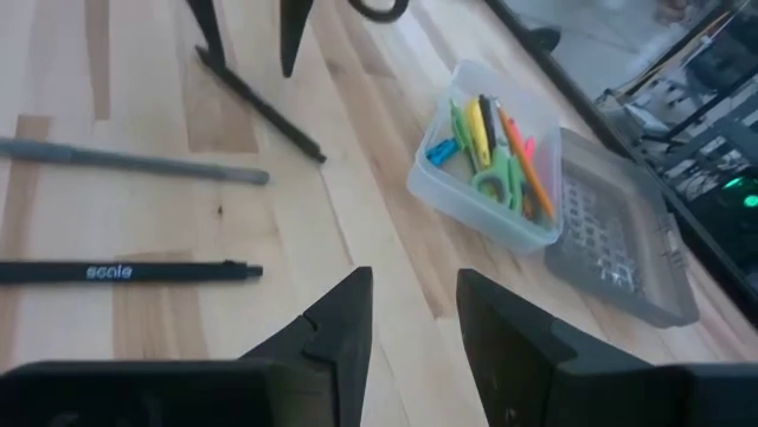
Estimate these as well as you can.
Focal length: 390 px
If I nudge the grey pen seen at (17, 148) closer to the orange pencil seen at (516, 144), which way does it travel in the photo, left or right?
right

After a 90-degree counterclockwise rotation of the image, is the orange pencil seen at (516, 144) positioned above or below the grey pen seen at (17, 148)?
above

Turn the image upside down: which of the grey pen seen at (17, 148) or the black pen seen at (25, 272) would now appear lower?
the grey pen

